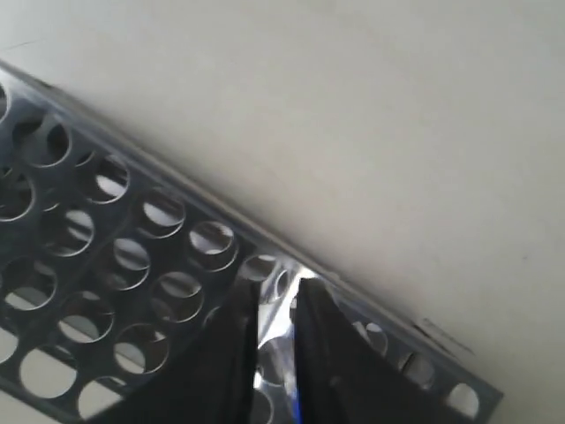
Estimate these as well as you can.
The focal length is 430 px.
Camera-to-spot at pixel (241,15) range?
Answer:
262 mm
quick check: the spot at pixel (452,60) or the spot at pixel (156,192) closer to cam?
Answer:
The spot at pixel (156,192)
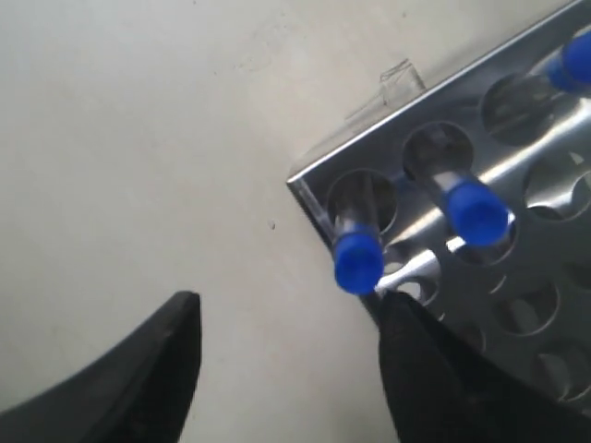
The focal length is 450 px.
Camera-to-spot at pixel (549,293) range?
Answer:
138 mm
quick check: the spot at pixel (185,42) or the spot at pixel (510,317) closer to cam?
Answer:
The spot at pixel (510,317)
